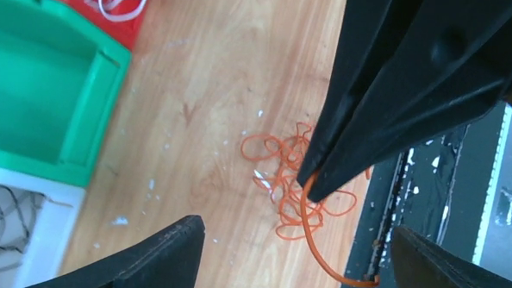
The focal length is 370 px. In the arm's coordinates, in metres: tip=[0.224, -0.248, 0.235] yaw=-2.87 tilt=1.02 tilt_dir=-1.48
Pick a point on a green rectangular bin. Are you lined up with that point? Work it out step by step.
Green rectangular bin: at (25, 66)
Spot straight below the gripper: (235, 227)
Gap right in the image ≈ -0.186 m
Gap up in the image ≈ 0.134 m
Image right, in the arm's axes = (cos(yaw), sin(yaw)) = (cos(-2.87), sin(-2.87)) = (-0.963, -0.268)
Image up, in the arm's axes = (-sin(yaw), cos(yaw)) = (0.268, -0.963)
Move = gap right × image right + gap up × image up = -0.186 × (-0.963, -0.268) + 0.134 × (0.268, -0.963) = (0.215, -0.079) m
Target = tip + move = (0.224, -0.248) + (0.215, -0.079) = (0.439, -0.327) m
Distance to move = √(0.215² + (-0.079)²) = 0.229 m
Lined up (within 0.02 m)? 0.229 ≥ 0.02, so no
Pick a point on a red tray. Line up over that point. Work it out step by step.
Red tray: at (121, 31)
Spot straight below the gripper: (235, 227)
Gap right in the image ≈ -0.103 m
Gap up in the image ≈ 0.156 m
Image right, in the arm's axes = (cos(yaw), sin(yaw)) = (cos(-2.87), sin(-2.87)) = (-0.963, -0.268)
Image up, in the arm's axes = (-sin(yaw), cos(yaw)) = (0.268, -0.963)
Move = gap right × image right + gap up × image up = -0.103 × (-0.963, -0.268) + 0.156 × (0.268, -0.963) = (0.141, -0.123) m
Target = tip + move = (0.224, -0.248) + (0.141, -0.123) = (0.365, -0.371) m
Distance to move = √(0.141² + (-0.123)²) = 0.187 m
Lined up before the move (within 0.02 m)? 0.187 ≥ 0.02, so no
